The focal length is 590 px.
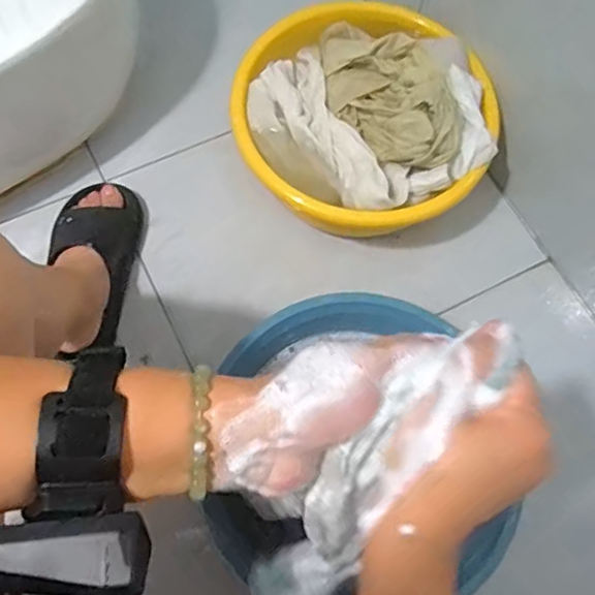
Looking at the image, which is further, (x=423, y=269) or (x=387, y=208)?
(x=423, y=269)

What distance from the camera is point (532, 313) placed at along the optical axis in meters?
0.817

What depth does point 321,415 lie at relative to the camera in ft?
0.914

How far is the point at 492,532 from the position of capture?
59.9cm

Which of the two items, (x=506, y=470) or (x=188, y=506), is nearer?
(x=506, y=470)

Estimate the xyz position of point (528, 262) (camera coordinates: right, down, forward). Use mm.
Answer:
(336, -50, 851)

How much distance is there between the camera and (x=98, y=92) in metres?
0.744

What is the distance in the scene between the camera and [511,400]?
0.944ft

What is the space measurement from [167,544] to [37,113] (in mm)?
512

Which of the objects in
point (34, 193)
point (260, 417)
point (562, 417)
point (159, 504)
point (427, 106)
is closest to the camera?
point (260, 417)

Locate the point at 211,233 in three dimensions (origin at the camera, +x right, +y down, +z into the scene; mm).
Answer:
(-123, -91, 835)

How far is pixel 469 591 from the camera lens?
0.581m

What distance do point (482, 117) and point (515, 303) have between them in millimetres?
258

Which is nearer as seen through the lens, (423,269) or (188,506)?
(188,506)

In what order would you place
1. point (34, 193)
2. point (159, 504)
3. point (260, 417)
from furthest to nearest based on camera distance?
point (34, 193)
point (159, 504)
point (260, 417)

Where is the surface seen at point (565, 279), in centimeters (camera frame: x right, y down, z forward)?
(38.9, -2.6, 84.9)

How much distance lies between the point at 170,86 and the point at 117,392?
849mm

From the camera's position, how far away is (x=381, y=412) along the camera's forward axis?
29.7cm

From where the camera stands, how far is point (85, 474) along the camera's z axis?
261mm

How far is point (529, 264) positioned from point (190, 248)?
489 mm

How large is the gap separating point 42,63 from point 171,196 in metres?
0.263

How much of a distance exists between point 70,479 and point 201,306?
539 mm

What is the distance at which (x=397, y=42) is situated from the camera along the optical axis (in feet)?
2.435
